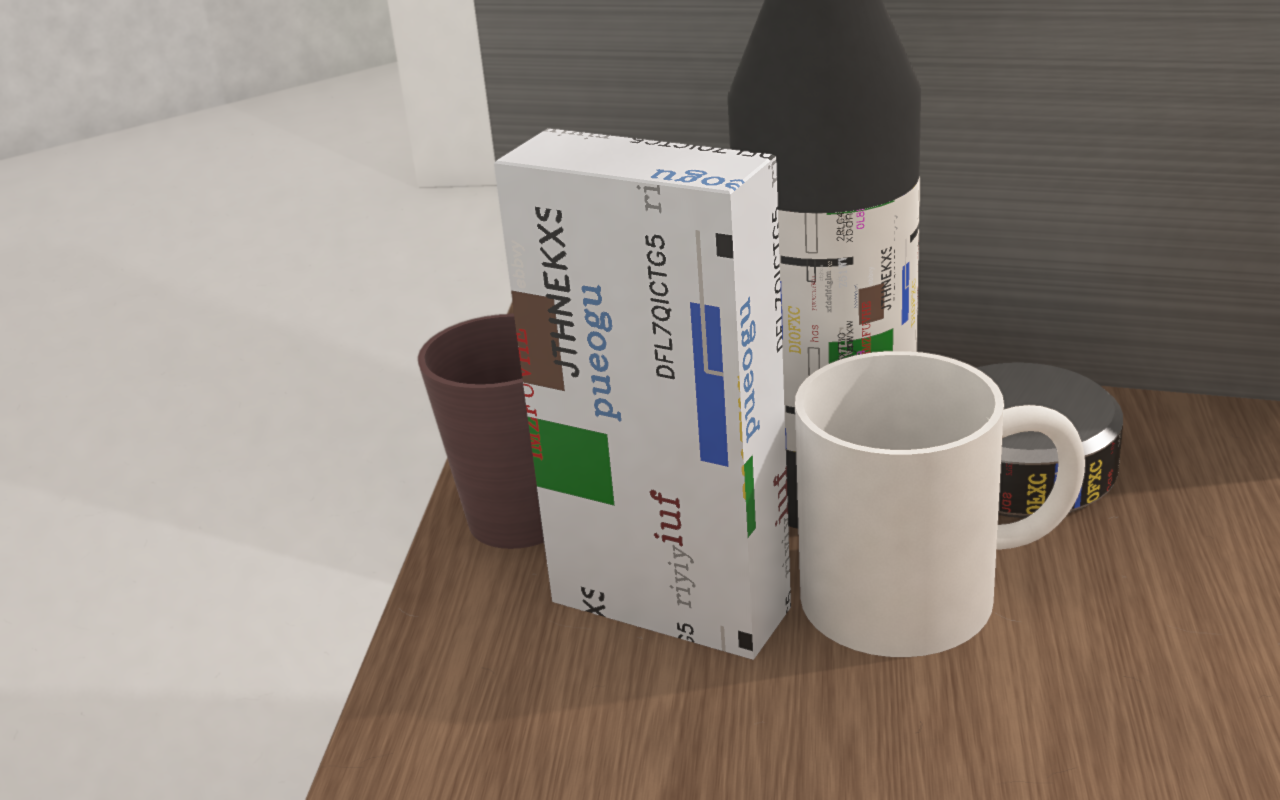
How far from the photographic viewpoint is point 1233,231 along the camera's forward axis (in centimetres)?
67.4

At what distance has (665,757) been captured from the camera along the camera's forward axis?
0.530 metres

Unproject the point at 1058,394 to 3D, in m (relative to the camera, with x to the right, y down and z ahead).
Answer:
(0.188, -0.002, 0.660)

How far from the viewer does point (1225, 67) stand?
63.9 cm

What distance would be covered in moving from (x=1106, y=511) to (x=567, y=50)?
339mm

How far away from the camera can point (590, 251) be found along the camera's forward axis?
515 mm

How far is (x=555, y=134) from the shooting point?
0.536 m

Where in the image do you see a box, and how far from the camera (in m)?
(653, 379), 0.529 m

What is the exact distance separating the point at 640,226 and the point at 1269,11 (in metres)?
0.312

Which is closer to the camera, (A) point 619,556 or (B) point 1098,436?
(A) point 619,556

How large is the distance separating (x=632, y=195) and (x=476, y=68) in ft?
8.344

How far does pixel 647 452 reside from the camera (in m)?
0.547

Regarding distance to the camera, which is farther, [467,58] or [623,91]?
[467,58]

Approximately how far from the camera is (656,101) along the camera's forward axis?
2.398 feet

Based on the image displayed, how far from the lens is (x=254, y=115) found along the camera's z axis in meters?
3.611

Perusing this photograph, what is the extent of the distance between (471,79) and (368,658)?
2.493 m

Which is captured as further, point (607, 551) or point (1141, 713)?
point (607, 551)

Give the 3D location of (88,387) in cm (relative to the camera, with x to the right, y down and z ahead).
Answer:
(-90.8, -2.1, 242.4)
